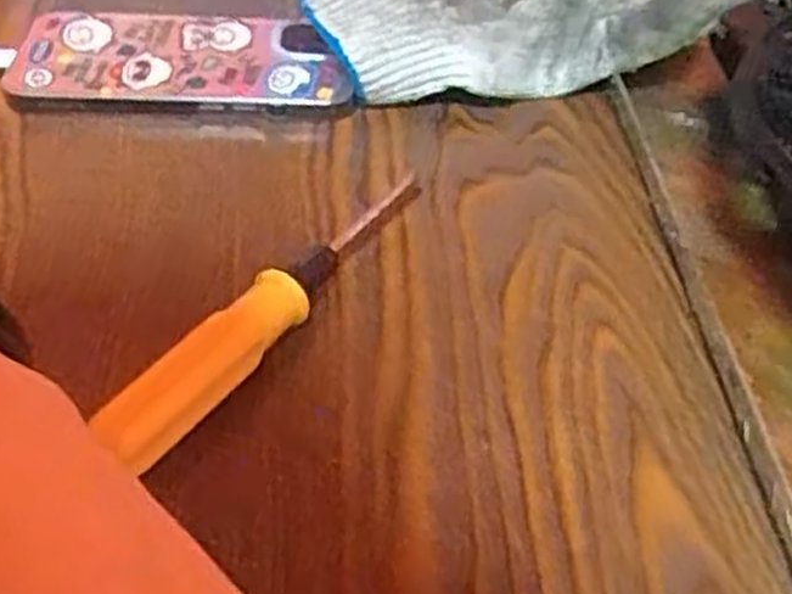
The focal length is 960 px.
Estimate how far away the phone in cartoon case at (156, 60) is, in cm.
42.4
